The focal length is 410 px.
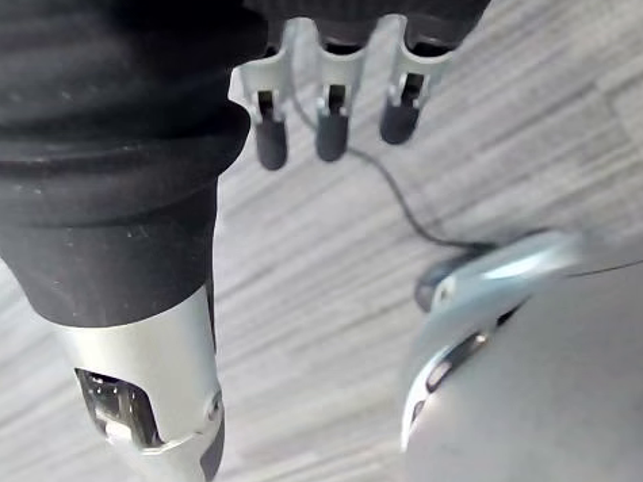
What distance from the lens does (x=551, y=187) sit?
1.637 feet

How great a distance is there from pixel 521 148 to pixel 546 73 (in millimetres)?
91

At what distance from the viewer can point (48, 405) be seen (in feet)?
2.66

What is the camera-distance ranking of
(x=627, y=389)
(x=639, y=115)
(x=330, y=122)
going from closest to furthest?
(x=627, y=389) < (x=330, y=122) < (x=639, y=115)

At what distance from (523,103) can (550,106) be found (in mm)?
30

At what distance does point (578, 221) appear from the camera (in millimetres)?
491

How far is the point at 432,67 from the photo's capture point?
150 millimetres

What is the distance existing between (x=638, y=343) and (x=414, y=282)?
1.319 feet

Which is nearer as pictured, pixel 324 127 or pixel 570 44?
pixel 324 127

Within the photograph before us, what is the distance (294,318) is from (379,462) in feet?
0.77

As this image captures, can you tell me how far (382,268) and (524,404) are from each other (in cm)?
39.3

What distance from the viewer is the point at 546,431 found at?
0.523ft

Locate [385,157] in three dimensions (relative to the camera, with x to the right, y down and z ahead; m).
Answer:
(0.087, -0.114, 0.563)

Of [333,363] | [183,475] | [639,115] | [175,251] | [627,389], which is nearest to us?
[175,251]

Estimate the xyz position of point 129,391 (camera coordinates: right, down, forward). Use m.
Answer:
(-0.035, 0.027, 0.074)

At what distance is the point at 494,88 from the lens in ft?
1.69

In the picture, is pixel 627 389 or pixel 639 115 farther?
pixel 639 115

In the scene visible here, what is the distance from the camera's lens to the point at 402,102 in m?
0.17

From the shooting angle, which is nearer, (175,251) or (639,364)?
(175,251)

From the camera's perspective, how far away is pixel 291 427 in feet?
2.09

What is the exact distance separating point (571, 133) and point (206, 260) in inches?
21.23

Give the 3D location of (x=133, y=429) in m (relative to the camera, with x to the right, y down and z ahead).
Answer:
(-0.036, 0.037, 0.079)

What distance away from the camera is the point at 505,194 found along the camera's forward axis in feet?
1.69
